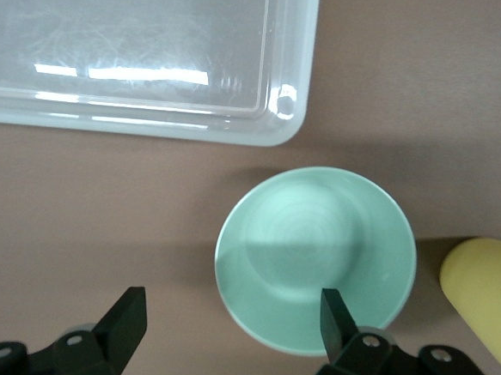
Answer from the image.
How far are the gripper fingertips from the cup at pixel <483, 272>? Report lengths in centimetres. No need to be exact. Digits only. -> 16
